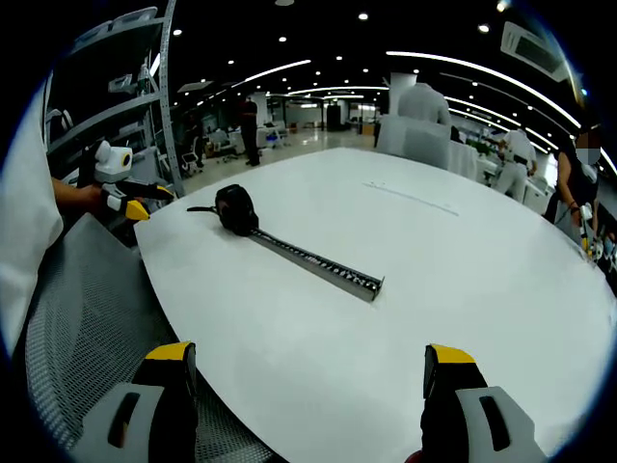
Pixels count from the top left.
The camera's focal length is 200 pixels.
distance from camera to pixel 415,293 (cm):
22.6
distance camera to pixel 409,238 (cm):
31.5
pixel 303,126 depth value (cm):
547.0
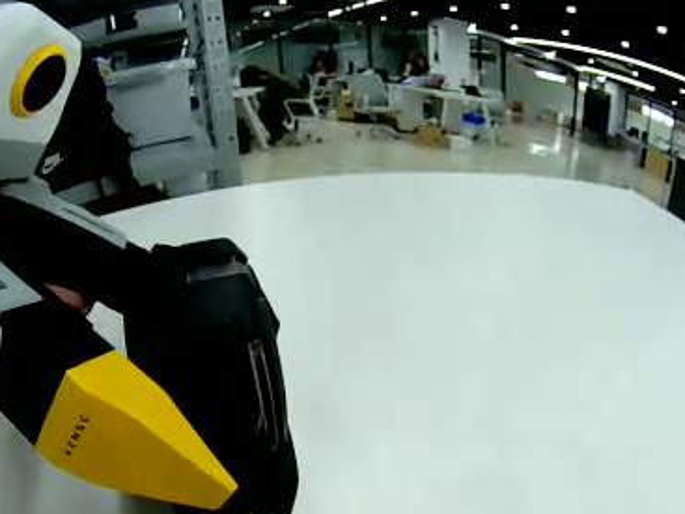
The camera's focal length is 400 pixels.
distance from camera to pixel 209,66 (cm):
86.3
distance camera to pixel 471,436 (cm):
16.9
pixel 137,133 depth value (cm):
110.3
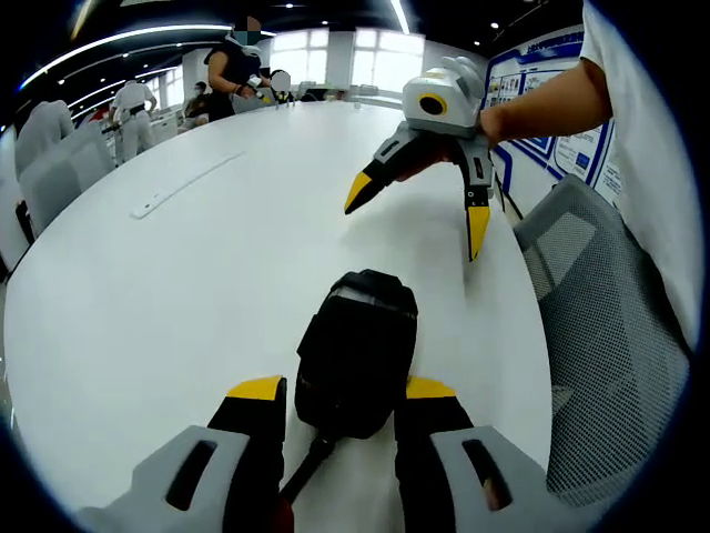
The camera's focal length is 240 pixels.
distance from camera to pixel 383,248 (cm):
25.5
distance camera to pixel 504,239 (cm):
30.4
pixel 407,237 depth value (cm):
27.5
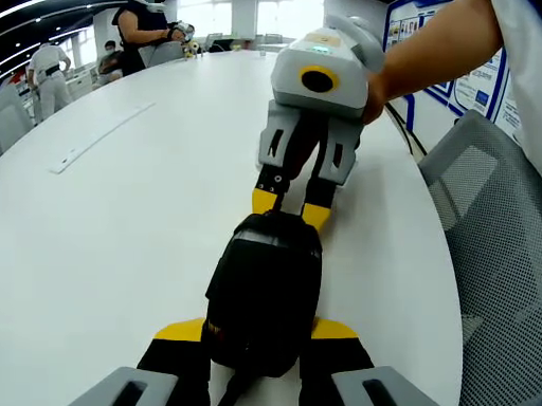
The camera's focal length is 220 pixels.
distance from camera to pixel 152,81 (cm):
67.2
distance camera to pixel 435,176 (cm):
31.2
pixel 303,106 depth value (cm):
17.4
